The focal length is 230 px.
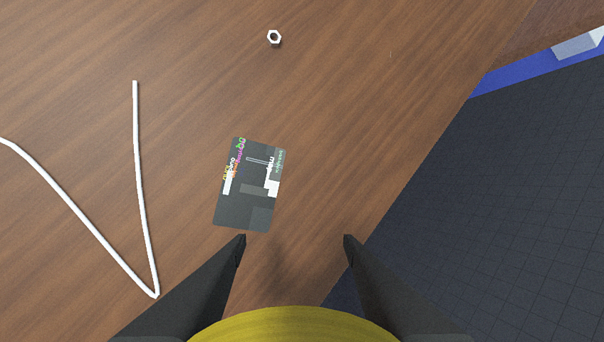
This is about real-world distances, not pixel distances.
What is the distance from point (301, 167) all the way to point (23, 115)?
22.6 cm

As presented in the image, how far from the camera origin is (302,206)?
0.240 m

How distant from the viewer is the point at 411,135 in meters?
0.286

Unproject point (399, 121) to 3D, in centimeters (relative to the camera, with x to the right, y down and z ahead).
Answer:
(12.0, -6.1, 28.1)

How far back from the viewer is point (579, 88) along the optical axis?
549mm

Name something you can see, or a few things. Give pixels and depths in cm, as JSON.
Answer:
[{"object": "card", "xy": [249, 186], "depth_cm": 22.3}, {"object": "nut", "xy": [275, 35], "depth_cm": 23.3}]

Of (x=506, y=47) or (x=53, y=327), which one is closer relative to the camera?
(x=53, y=327)

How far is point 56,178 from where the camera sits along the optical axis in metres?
0.180

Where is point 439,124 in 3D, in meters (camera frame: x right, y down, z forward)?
(0.180, -0.061, 0.300)

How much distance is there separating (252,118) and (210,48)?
76mm

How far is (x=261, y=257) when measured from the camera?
0.225m

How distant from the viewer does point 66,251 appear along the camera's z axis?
18.0cm

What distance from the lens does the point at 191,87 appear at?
0.211 m

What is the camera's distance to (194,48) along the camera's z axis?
213 mm

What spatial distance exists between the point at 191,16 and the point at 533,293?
581 mm

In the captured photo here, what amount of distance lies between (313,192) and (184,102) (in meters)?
0.151

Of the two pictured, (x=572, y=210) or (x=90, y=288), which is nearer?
(x=90, y=288)

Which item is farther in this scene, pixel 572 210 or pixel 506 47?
pixel 506 47
